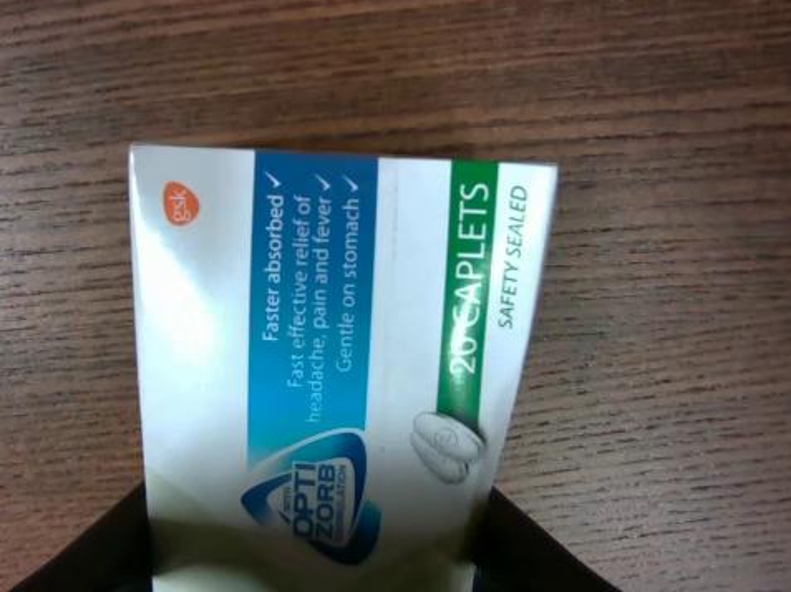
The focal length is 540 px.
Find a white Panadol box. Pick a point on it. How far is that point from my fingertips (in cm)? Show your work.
Where the fingertips would meet: at (325, 489), depth ~ 9.5 cm
White Panadol box: at (337, 271), depth ~ 6.5 cm
Forward = object depth - fingertip depth = 6.5 - 9.5 = -3.0 cm
Right of the fingertips ~ 0.2 cm
Down from the fingertips ~ -3.7 cm
Distance = sqrt(forward**2 + right**2 + down**2) = sqrt((-3.0)**2 + 0.2**2 + (-3.7)**2) = 4.8 cm
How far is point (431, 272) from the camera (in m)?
0.065
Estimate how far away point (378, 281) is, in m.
0.065
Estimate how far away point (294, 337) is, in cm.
6.7
